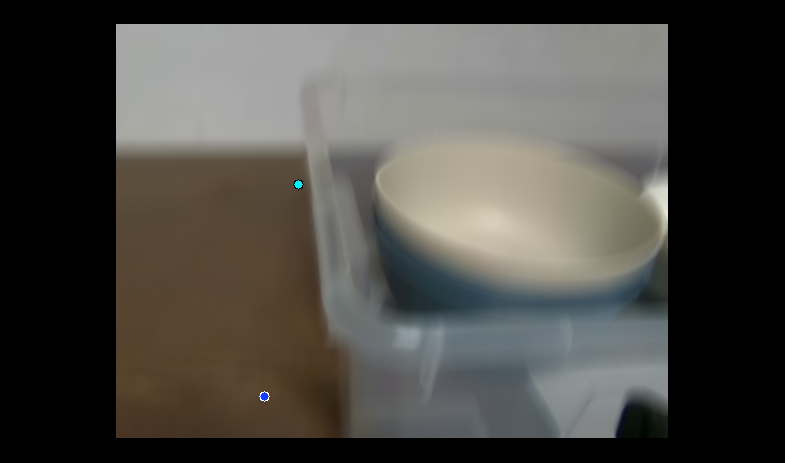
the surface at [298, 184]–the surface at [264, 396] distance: 26.9 centimeters
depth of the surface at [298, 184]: 53.6 centimeters
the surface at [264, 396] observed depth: 30.8 centimeters
